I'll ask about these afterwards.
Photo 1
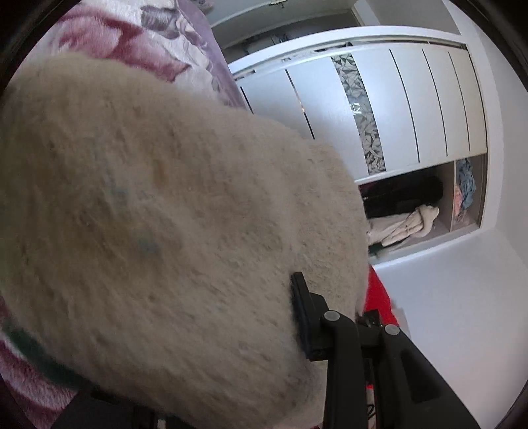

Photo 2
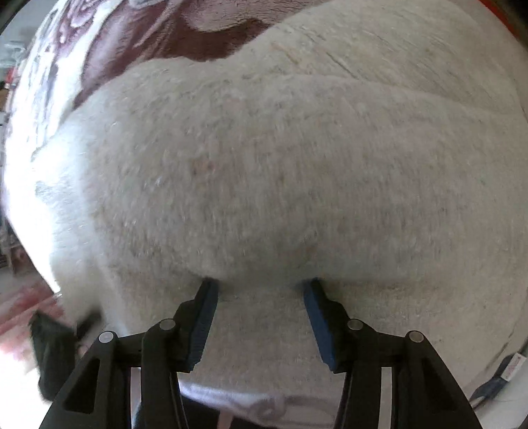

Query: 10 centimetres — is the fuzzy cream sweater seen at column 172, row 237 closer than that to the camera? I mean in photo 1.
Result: Yes.
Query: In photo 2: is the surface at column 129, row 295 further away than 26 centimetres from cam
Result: No.
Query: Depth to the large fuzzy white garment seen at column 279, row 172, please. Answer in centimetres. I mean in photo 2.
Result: 9.8
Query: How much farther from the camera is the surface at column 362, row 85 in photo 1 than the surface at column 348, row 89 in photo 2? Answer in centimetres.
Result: 76.3
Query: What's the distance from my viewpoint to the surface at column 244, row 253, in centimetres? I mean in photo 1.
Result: 9.9
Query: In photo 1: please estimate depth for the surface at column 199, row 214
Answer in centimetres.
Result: 9.0
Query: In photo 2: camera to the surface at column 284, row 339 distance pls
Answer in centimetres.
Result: 11.2
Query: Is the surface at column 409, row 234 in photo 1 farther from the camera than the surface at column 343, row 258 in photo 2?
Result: Yes.
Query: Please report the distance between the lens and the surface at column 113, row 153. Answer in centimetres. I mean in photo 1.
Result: 6.2
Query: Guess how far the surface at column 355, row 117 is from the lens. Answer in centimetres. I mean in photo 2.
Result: 9.1
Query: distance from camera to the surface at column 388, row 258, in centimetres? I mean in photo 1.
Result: 149.9
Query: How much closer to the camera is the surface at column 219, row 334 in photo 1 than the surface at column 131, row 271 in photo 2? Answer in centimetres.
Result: 4.7
